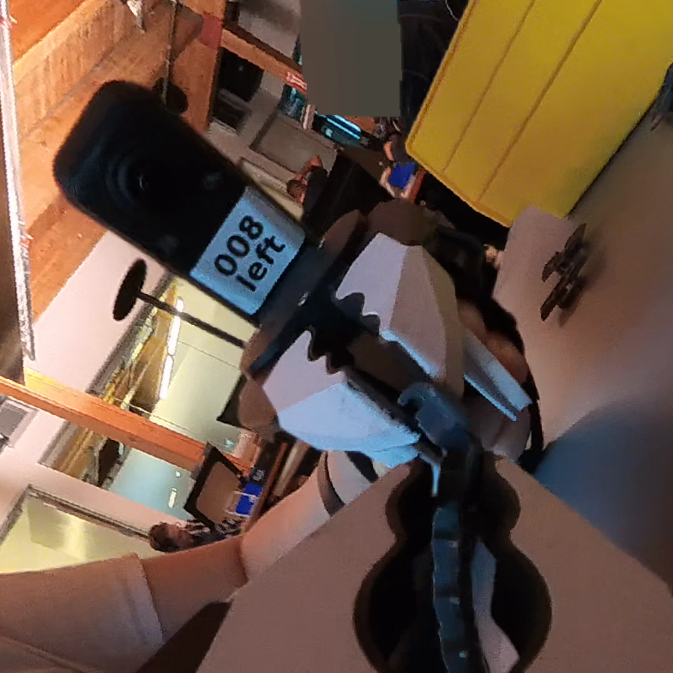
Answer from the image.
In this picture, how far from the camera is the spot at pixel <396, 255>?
Around 20.5 centimetres.
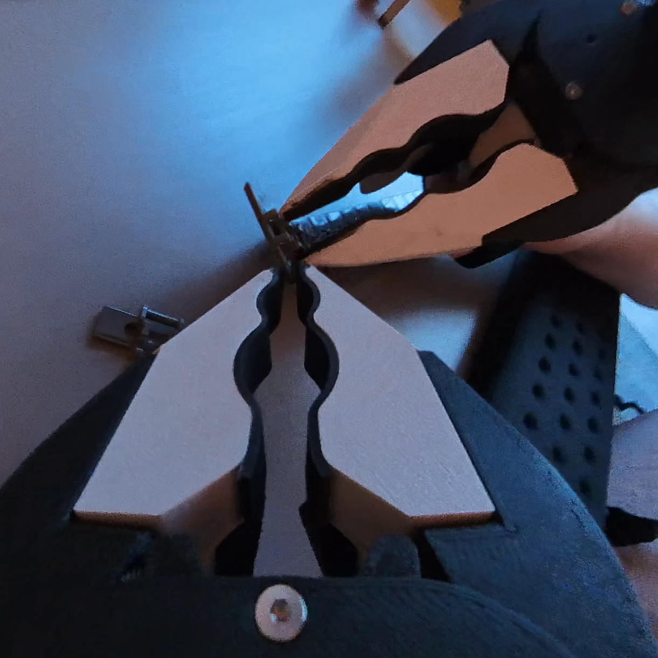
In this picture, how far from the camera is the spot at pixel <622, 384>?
Around 205.1 centimetres.
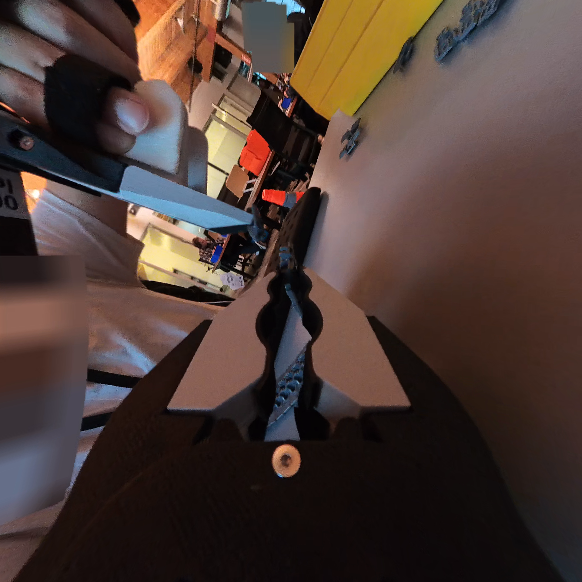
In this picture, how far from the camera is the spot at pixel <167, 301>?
Around 37.4 centimetres.
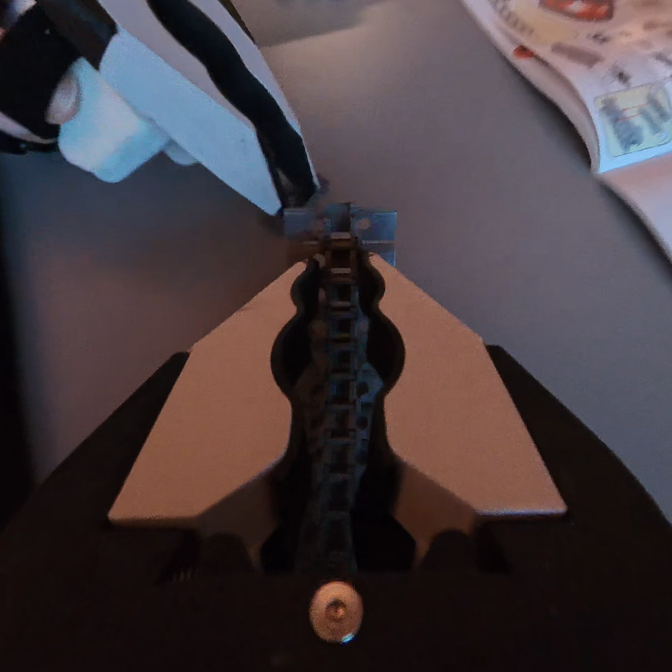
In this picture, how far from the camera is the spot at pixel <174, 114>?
Around 12.9 centimetres.
